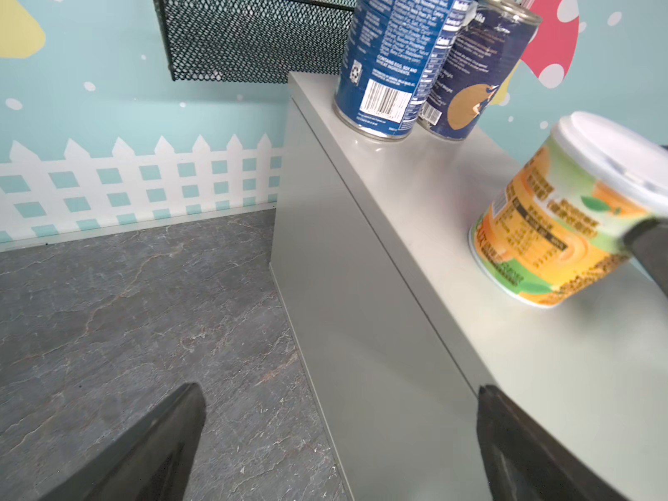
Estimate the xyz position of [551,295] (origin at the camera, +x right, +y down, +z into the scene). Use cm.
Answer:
(13.3, 2.5, 16.9)

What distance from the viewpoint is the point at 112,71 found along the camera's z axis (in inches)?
15.38

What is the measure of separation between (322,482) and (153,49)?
0.609 metres

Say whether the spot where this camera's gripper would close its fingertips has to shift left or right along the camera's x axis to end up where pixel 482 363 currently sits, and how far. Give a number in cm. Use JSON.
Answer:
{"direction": "right", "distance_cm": 7.8}

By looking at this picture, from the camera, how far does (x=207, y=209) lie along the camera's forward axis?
632mm

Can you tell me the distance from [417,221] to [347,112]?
0.391ft

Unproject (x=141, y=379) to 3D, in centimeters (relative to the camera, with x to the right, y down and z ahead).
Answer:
(-27.2, 17.0, 40.6)

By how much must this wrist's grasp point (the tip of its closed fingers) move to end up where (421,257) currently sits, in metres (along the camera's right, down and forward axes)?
(0.056, -0.044, 0.086)

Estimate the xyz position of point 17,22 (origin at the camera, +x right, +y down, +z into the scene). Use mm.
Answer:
(-367, -247, 323)

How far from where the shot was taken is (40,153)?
425 mm

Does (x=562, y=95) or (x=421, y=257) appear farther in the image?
(x=562, y=95)

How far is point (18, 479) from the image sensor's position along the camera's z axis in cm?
32.7

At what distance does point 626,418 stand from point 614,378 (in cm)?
2.1

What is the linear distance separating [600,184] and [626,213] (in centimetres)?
1.7

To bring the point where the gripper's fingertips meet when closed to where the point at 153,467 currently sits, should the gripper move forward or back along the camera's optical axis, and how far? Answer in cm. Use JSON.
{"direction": "back", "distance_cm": 2.1}

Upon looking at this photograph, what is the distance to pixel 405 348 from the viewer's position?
20.7 centimetres

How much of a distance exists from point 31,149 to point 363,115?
503 mm

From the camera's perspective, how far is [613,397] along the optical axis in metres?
0.153

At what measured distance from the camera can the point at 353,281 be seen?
0.848 ft

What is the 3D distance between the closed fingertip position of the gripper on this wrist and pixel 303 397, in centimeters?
38.7

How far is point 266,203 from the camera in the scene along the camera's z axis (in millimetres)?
687

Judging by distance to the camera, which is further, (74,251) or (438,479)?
(74,251)

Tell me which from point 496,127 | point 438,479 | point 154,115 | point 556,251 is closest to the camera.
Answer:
point 556,251

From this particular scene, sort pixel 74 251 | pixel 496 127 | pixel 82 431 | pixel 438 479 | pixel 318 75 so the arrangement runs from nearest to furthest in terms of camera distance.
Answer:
pixel 438 479, pixel 318 75, pixel 82 431, pixel 74 251, pixel 496 127

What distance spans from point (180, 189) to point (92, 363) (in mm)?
313

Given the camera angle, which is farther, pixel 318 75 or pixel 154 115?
pixel 154 115

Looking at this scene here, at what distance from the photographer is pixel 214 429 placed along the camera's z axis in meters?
0.393
